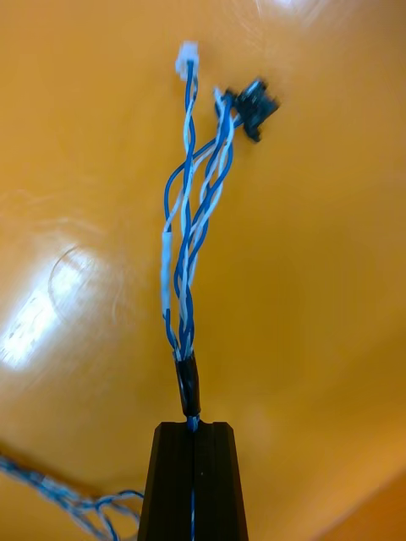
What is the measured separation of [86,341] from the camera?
4.62 inches

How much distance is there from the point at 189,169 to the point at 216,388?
0.077m

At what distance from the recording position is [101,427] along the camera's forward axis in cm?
12.8

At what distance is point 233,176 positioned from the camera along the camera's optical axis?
3.94 inches

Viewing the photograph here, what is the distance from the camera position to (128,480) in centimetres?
13.6

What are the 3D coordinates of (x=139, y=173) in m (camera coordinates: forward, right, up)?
(0.100, -0.017, 0.029)

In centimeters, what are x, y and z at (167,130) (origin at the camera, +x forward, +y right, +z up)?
(9.7, -0.8, 4.1)

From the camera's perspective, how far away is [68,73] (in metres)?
0.093

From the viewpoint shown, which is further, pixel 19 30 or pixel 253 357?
pixel 253 357

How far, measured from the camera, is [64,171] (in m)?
0.101

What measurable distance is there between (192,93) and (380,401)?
0.123 metres

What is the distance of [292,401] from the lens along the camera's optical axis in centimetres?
12.2

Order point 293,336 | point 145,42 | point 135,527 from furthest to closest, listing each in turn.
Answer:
point 135,527
point 293,336
point 145,42

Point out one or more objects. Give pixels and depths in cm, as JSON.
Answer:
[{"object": "white plug", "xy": [188, 59], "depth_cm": 9.1}, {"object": "black plug", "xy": [254, 106], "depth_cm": 9.2}]

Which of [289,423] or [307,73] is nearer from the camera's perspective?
[307,73]

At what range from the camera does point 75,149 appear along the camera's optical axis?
0.325 ft

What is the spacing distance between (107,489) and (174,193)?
123 mm

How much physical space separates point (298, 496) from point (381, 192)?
0.404 ft
